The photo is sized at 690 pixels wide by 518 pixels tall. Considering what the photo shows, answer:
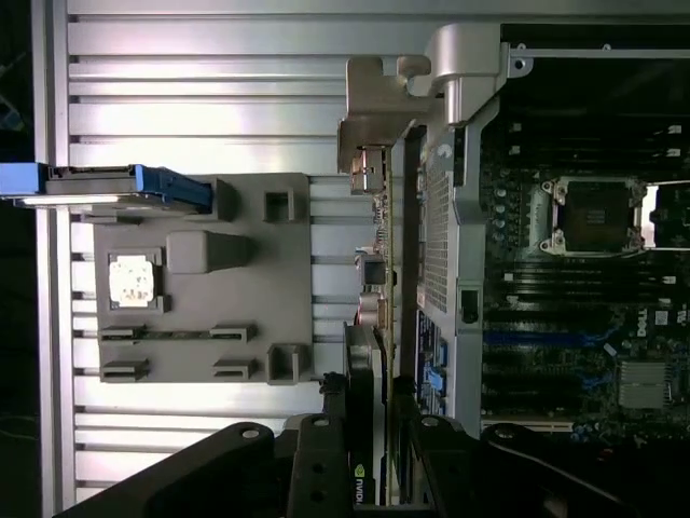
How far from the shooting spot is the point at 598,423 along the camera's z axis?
0.408 meters

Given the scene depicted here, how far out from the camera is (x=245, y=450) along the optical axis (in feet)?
0.307

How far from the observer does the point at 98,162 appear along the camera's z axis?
43.1 centimetres

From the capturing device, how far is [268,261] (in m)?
0.424

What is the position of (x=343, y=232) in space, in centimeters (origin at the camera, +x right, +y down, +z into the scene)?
(-0.1, -3.2, 42.5)

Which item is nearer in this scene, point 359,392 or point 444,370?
point 359,392

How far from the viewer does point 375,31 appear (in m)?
0.413

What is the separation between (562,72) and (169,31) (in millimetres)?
367

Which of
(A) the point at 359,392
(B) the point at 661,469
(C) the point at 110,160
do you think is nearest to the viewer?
(A) the point at 359,392

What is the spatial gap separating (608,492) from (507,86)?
0.241 meters

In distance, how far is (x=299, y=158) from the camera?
0.422 meters

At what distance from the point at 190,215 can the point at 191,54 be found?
171 millimetres

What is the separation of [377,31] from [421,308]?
10.67 inches

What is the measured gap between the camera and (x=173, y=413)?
1.441 ft

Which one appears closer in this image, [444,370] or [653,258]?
[444,370]

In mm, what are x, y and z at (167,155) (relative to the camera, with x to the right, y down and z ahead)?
(-178, -109, 427)

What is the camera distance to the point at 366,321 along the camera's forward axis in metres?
0.161

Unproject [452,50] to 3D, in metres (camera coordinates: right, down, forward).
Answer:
(0.065, -0.128, 0.252)

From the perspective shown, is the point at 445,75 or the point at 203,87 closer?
the point at 445,75

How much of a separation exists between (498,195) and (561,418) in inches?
8.70

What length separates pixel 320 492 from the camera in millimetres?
77

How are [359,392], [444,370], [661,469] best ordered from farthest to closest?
[661,469], [444,370], [359,392]

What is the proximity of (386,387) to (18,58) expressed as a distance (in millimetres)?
1667
